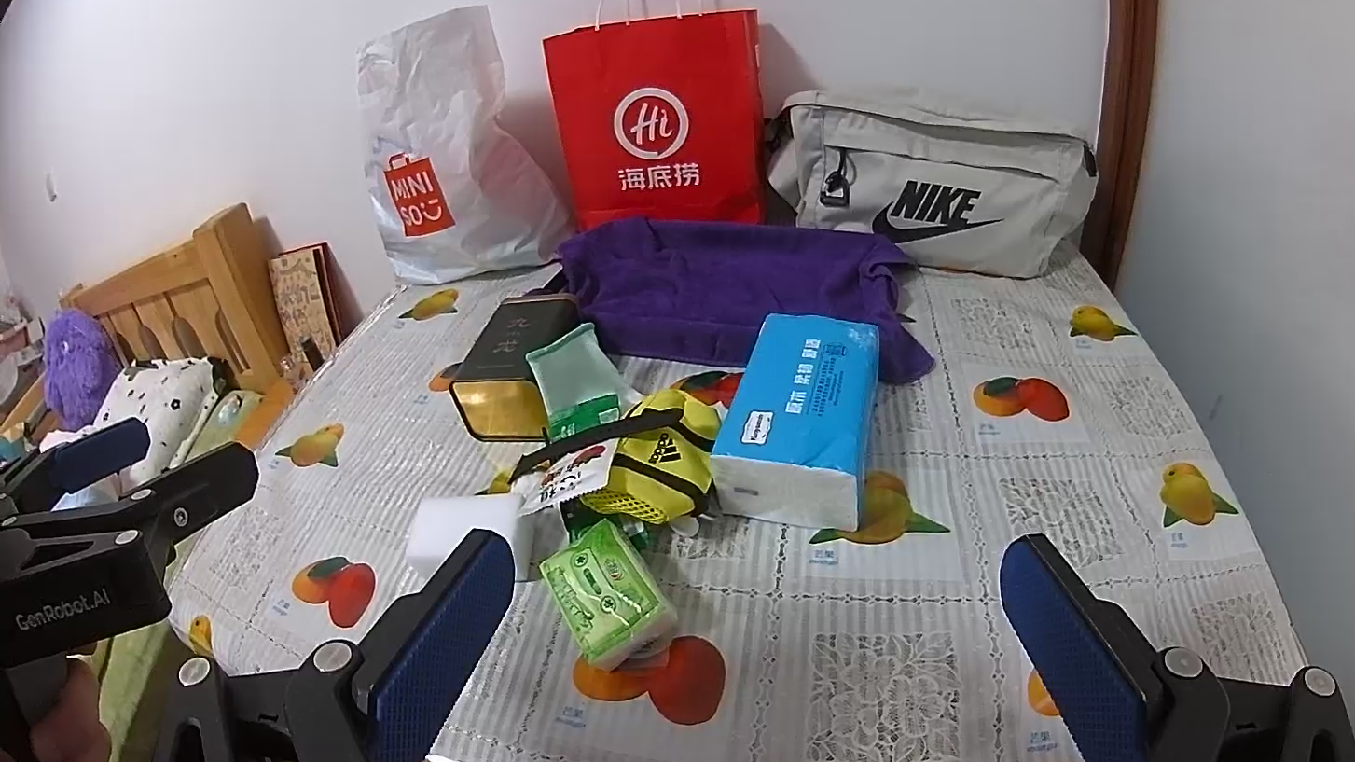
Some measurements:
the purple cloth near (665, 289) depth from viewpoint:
23.1 inches
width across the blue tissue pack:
3.5 inches
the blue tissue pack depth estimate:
13.3 inches
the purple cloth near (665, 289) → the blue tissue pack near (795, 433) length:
11.9 inches
